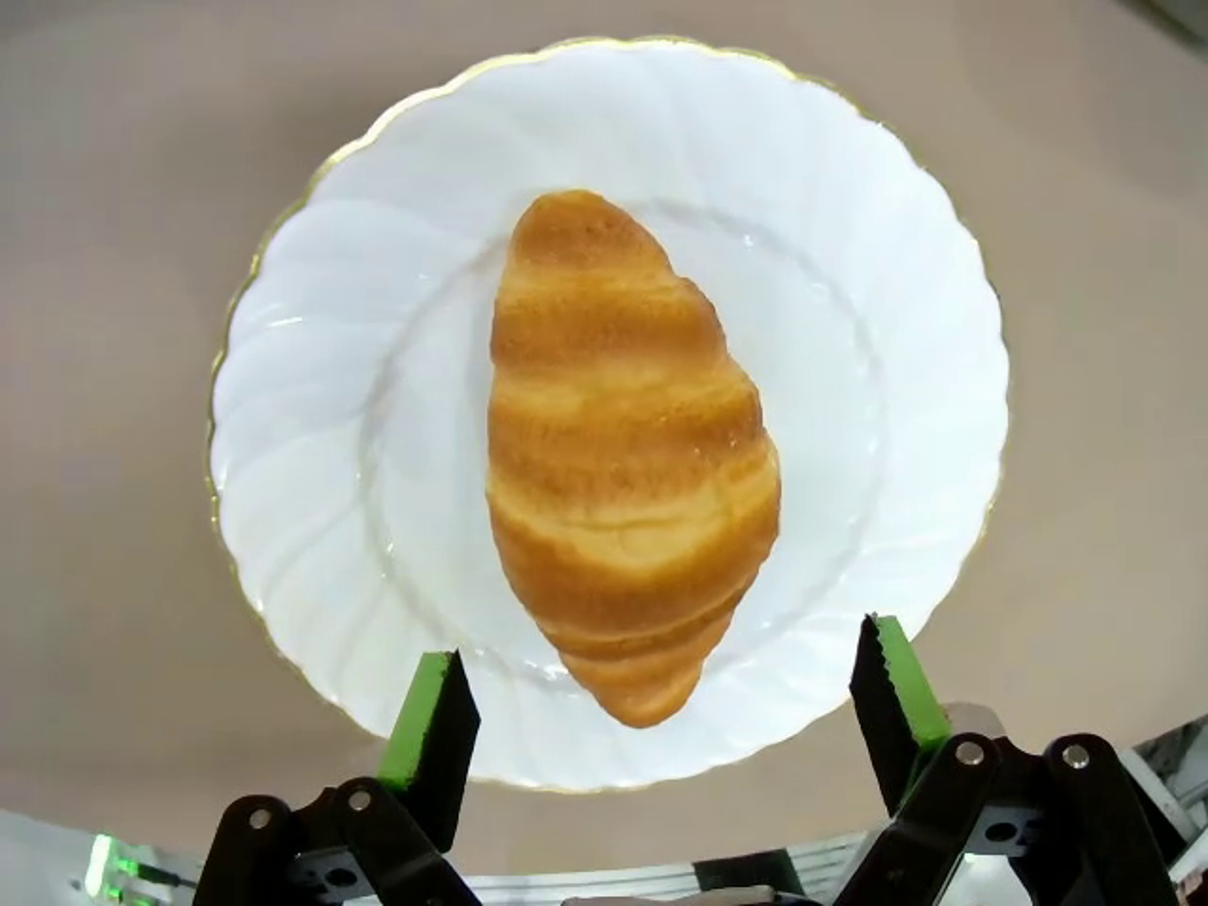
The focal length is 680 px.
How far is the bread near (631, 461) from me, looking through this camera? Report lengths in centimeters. About 13.3 cm.
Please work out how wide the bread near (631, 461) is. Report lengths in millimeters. 66 mm, roughly.
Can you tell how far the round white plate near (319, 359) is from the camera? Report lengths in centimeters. About 14.8 cm from the camera.
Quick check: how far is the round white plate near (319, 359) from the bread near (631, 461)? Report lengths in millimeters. Straight line: 76 mm.
